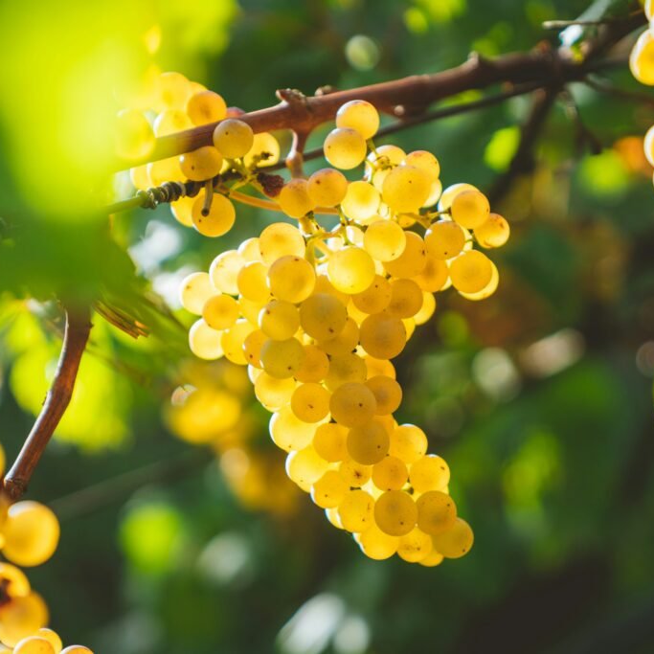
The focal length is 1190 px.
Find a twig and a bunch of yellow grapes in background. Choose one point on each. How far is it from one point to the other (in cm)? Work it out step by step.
Twig: pixel (51, 402), depth ≈ 40.4 cm
Bunch of yellow grapes in background: pixel (353, 328), depth ≈ 40.1 cm
Gap in the image plane ≈ 10.6 cm
Depth gap = 40.4 − 40.1 = 0.3 cm
Total distance = √(gap in the image plane² + depth gap²) = √(10.6² + 0.3²) = 10.6 cm
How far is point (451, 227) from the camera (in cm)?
40.8
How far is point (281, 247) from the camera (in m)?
0.400
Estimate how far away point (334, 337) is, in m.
0.395
